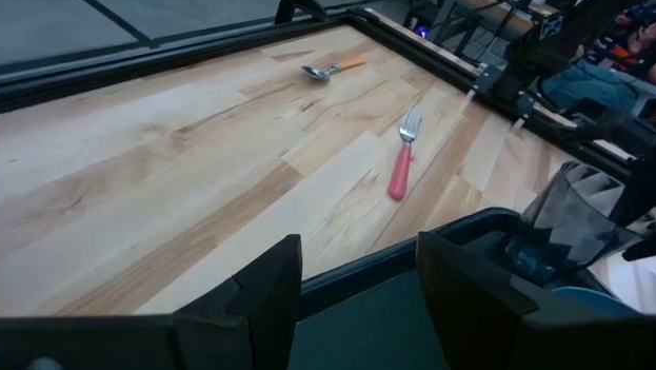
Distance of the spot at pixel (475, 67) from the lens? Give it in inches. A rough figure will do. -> 31 inches
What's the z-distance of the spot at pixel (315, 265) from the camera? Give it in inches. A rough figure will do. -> 12 inches
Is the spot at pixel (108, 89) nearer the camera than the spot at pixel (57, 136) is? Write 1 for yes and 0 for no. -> 0
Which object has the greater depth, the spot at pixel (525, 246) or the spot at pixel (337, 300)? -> the spot at pixel (525, 246)
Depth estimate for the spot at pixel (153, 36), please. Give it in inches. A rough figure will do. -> 83 inches
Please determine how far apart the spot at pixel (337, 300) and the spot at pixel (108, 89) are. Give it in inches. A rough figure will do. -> 13 inches
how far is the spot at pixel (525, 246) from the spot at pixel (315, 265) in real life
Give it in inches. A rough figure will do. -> 9 inches
